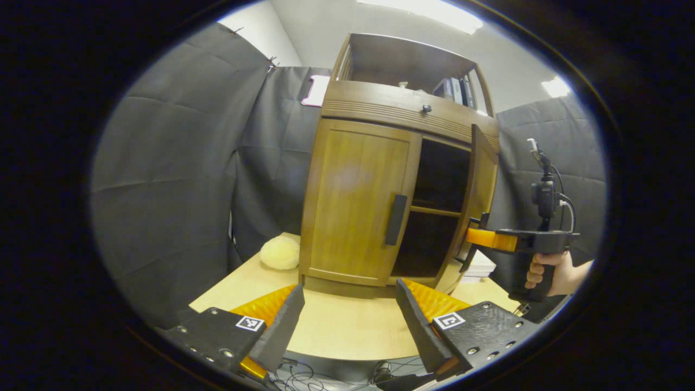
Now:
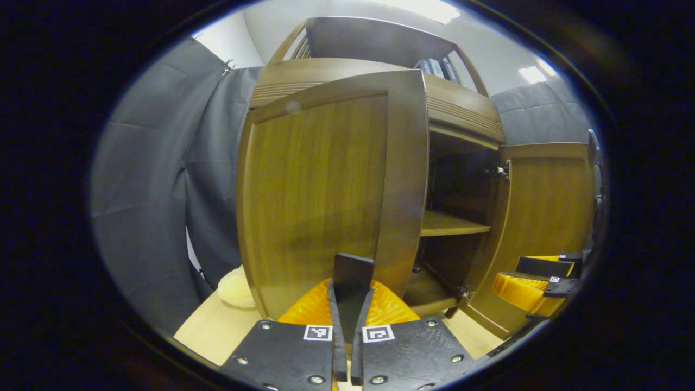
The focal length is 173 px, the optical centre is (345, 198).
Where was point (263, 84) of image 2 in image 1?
[329, 98]
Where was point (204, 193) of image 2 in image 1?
[253, 172]
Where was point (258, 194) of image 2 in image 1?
[323, 173]
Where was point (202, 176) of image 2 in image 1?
[252, 158]
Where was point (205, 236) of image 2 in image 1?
[247, 209]
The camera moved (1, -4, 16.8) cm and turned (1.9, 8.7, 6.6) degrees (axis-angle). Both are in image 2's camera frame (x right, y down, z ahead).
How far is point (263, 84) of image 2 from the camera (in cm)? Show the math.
Same point in image 1: (329, 98)
Lens distortion: too large to triangulate
Depth by eye ≈ 23.9 cm
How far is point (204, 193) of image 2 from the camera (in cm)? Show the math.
Same point in image 1: (253, 172)
Lens distortion: too large to triangulate
Depth by eye ≈ 64.9 cm
